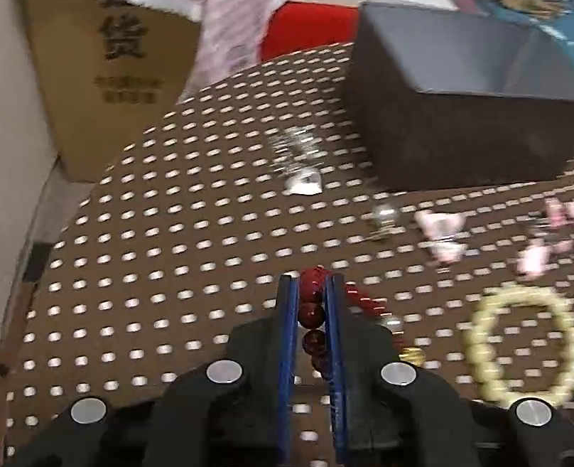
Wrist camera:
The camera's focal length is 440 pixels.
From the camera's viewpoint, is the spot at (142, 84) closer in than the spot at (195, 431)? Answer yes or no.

No

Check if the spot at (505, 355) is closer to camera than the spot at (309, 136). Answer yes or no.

Yes

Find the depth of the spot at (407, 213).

It's about 229 mm away.

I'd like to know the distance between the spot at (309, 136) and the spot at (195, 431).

The distance is about 207 mm.

